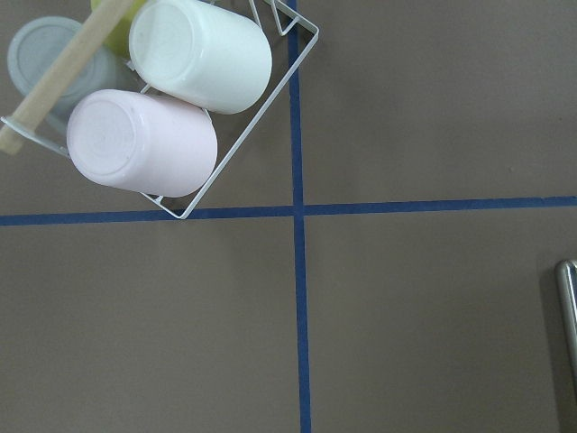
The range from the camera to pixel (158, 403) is 393 millimeters.
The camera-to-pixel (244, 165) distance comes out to 410 millimeters.
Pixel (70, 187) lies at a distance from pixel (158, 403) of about 224 millimeters.
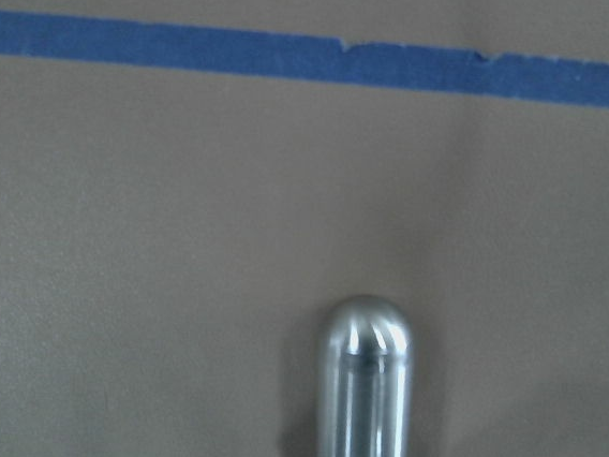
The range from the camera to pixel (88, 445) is 159 millimeters.
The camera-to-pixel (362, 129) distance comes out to 122 millimeters.
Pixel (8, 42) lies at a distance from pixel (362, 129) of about 87 millimeters.
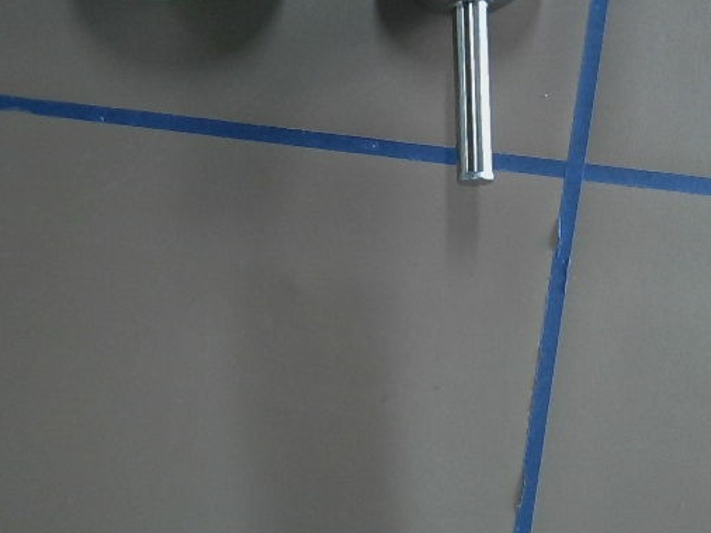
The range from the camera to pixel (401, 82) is 383 millimeters.
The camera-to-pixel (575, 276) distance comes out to 375 millimeters.
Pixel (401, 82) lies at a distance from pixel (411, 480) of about 239 millimeters.
